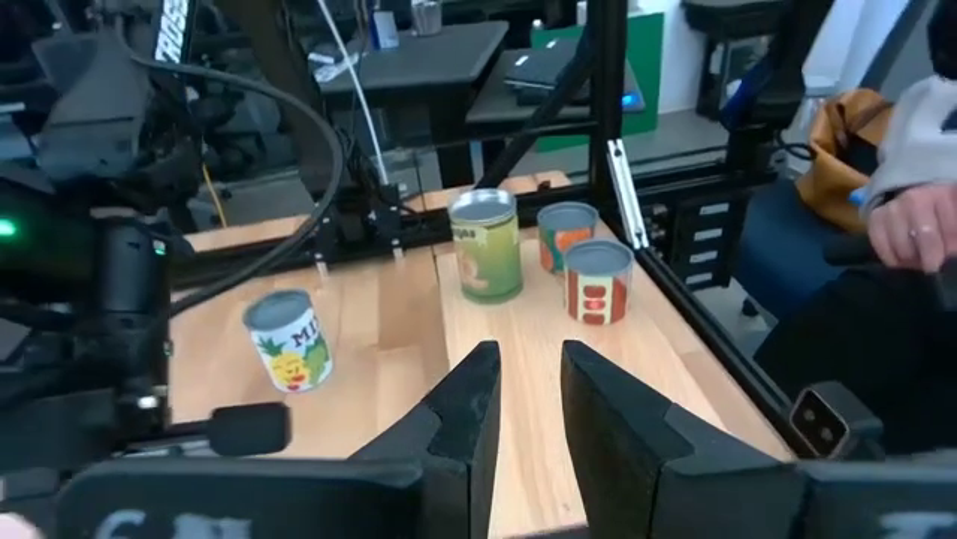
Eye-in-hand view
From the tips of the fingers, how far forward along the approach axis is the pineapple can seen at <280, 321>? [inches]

12.4 inches

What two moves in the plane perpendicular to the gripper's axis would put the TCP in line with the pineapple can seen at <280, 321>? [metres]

left: 0.202 metres; down: 0.142 metres

